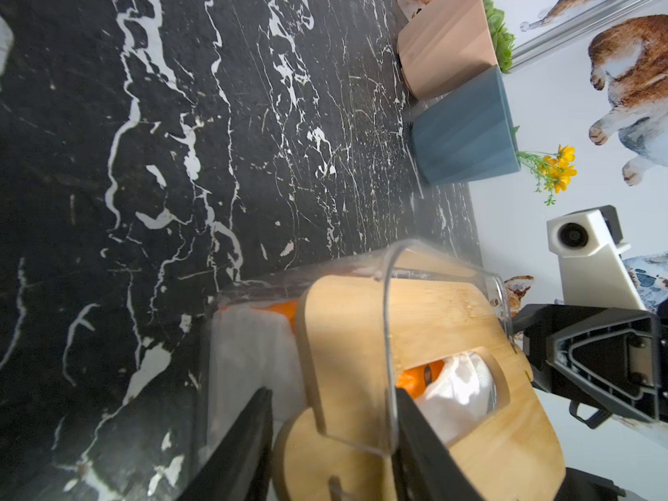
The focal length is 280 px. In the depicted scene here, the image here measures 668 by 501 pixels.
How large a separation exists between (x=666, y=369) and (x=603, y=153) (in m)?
0.570

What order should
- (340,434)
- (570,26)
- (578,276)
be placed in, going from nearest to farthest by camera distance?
(340,434) < (578,276) < (570,26)

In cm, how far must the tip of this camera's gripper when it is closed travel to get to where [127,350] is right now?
8.7

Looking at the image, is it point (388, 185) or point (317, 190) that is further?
point (388, 185)

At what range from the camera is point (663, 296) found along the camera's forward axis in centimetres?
53.2

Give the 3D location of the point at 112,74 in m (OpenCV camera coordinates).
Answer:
(-0.100, -0.075, 0.125)

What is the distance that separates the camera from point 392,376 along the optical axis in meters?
0.086

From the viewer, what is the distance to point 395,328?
0.113 metres

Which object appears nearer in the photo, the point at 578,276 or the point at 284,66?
the point at 284,66

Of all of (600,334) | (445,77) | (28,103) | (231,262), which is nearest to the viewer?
(28,103)

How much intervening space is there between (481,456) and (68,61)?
0.243m

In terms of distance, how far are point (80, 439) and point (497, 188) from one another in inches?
31.77

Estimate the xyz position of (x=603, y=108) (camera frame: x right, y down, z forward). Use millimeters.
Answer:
(569, -281, 584)

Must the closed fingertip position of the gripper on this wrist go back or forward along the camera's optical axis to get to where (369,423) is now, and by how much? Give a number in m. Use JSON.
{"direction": "back", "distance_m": 0.017}

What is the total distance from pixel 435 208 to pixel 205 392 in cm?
41.3

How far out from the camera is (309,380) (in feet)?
0.260

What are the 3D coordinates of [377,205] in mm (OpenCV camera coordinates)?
(46, -46, 303)

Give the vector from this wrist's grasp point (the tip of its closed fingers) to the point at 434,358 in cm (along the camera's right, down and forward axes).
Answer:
(4.5, -0.3, 3.2)

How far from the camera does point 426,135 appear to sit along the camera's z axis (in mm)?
399

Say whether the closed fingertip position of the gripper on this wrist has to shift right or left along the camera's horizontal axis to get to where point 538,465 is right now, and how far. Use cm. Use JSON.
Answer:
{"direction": "right", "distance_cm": 11.6}

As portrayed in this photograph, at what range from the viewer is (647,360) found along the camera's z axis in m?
0.200

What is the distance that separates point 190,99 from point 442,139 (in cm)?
33.0

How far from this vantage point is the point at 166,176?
0.450 feet

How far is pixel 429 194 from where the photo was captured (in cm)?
44.4

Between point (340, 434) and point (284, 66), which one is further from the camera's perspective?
point (284, 66)

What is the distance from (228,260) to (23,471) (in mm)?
98

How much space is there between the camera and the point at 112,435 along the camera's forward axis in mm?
108
